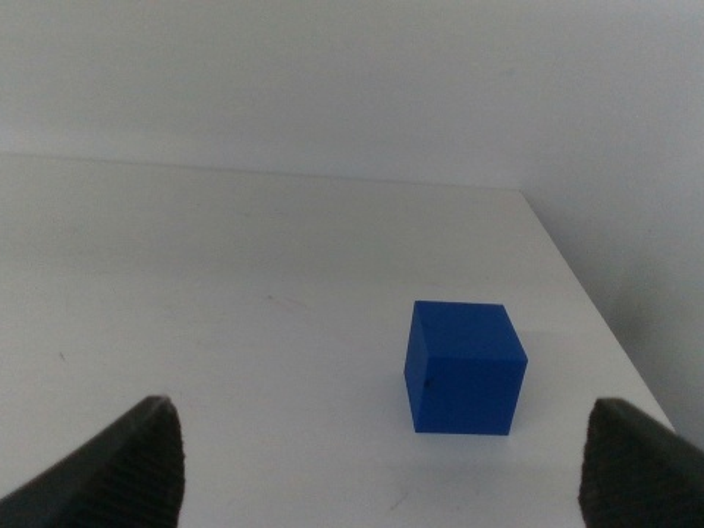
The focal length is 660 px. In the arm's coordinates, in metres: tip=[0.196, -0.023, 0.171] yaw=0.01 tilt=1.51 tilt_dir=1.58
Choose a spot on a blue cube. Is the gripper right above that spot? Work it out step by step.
Blue cube: pixel (464, 365)
Where the gripper would land: below the picture
Offset right in the picture ~ 0.053 m
Offset up in the picture ~ 0.180 m
Picture right, in the arm's axes = (cos(yaw), sin(yaw)) = (cos(0.01), sin(0.01)) = (1.000, 0.010)
Picture up, in the arm's axes = (-sin(yaw), cos(yaw)) = (-0.010, 1.000)
Move = offset right * picture right + offset up * picture up = 0.053 * (1.000, 0.010) + 0.180 * (-0.010, 1.000) = (0.051, 0.181) m
New position = tip + move = (0.196, -0.023) + (0.051, 0.181) = (0.247, 0.158) m
Distance to move = sqrt(0.051**2 + 0.181**2) = 0.188 m
Lined up (within 0.02 m)? 0.188 >= 0.02, so no
